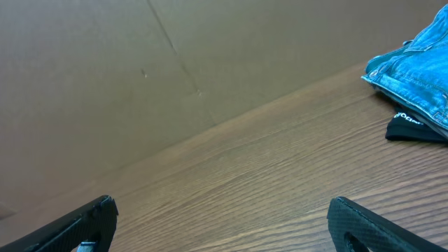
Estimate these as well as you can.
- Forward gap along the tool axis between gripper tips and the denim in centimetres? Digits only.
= 26
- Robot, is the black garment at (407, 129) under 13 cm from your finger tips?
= No.
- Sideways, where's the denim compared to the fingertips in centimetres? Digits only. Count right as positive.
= 27
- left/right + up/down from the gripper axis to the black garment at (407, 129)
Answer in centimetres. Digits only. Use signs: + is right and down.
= [24, 6]
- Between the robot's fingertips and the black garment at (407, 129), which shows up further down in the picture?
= The robot's fingertips.
